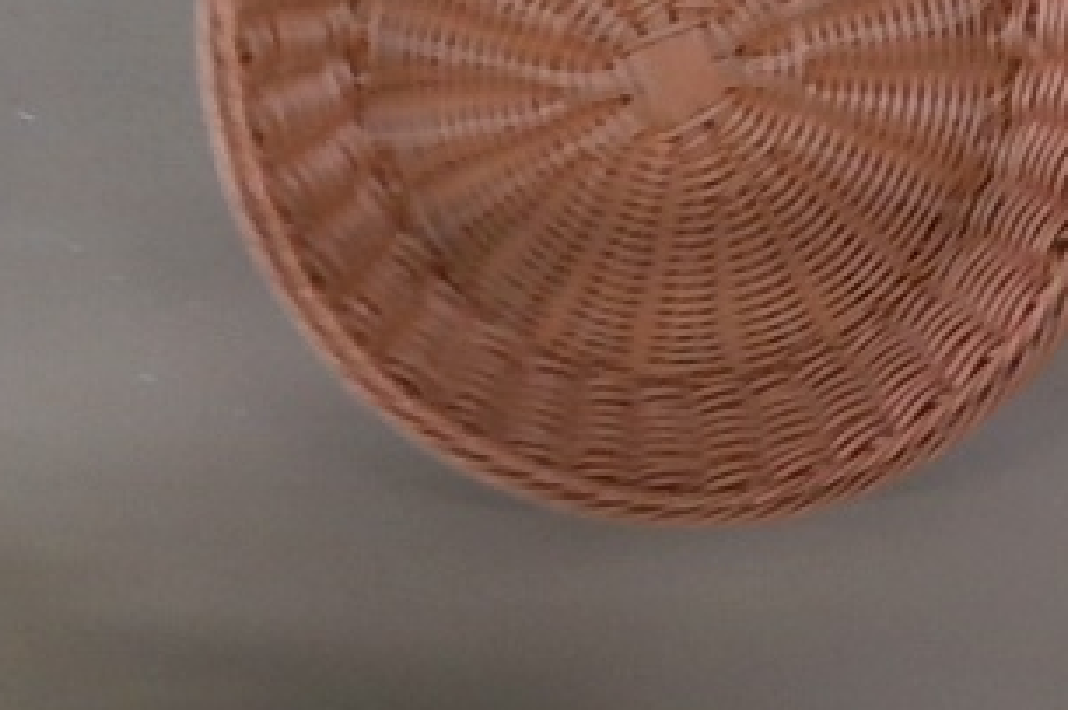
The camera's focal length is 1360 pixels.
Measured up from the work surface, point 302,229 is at 0.05 meters.
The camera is 0.48 meters above the work surface.
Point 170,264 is 0.00 meters above the work surface.
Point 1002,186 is 0.02 meters above the work surface.
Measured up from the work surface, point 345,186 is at 0.03 meters.
